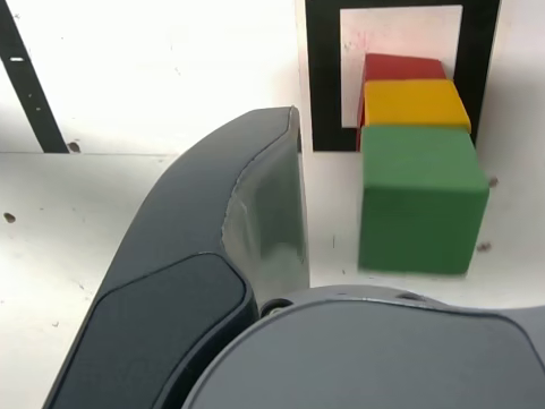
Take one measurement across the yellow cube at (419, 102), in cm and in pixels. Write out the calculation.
True size ≈ 4.0 cm
Endpoints: (365, 99), (463, 106)
Size in pixels = √((463 - 365)² + (106 - 99)²) = 98 px
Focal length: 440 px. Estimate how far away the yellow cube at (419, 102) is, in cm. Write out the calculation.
Depth = focal length × true size / size in pixels = 440 × 4.0 / 98 = 18.0 cm
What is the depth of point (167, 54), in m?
0.255
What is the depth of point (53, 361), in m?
0.463
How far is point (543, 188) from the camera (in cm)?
27.3
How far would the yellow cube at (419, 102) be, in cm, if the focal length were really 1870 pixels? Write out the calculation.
Depth = focal length × true size / size in pixels = 1870 × 4.0 / 98 = 76.3 cm
